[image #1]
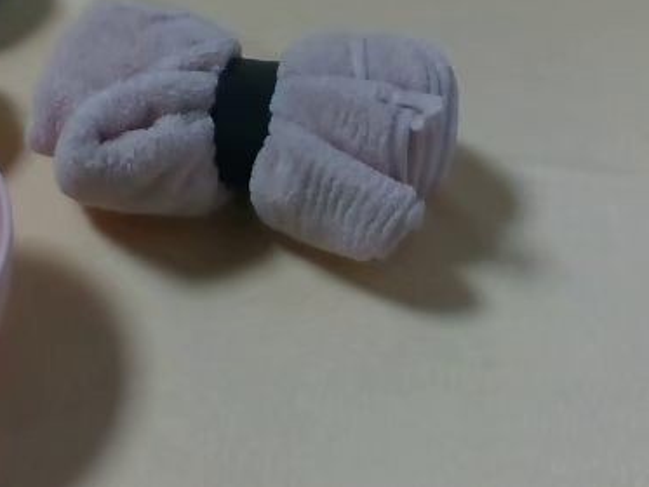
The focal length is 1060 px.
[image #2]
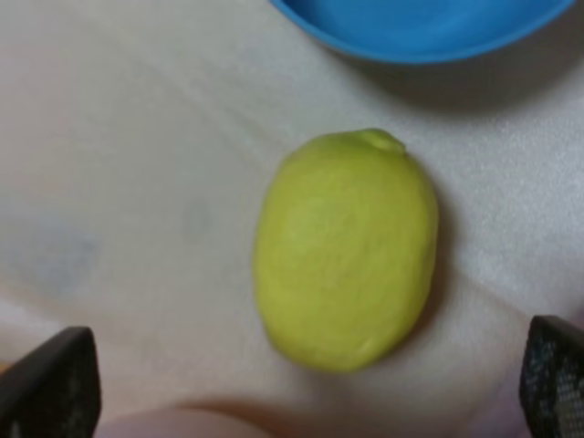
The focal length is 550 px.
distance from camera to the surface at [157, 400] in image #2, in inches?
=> 4.4 inches
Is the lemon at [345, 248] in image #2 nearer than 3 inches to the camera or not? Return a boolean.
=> false
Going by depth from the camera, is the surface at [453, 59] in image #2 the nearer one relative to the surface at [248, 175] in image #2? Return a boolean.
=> true
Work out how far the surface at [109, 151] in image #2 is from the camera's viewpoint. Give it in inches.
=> 8.4 inches
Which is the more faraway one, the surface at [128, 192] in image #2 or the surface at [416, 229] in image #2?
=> the surface at [128, 192] in image #2
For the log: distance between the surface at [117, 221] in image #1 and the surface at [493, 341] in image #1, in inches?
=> 7.1 inches
